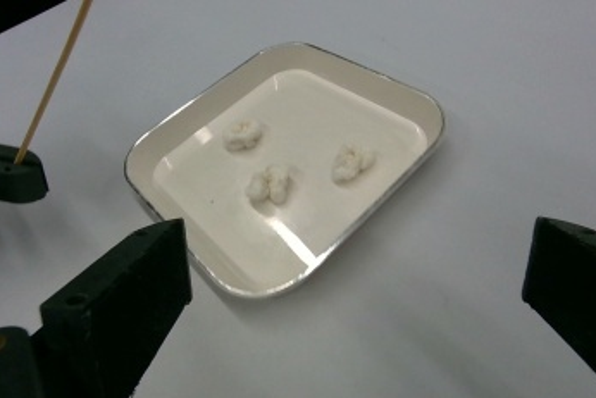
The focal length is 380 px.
From the image, the width of the food located at 353,161 is estimated at sixteen millimetres.
The vector from the food located at 353,161 to the tray located at 326,107 has a length of fifty-five millimetres.
The depth of the food located at 353,161 is two hundred seven millimetres.
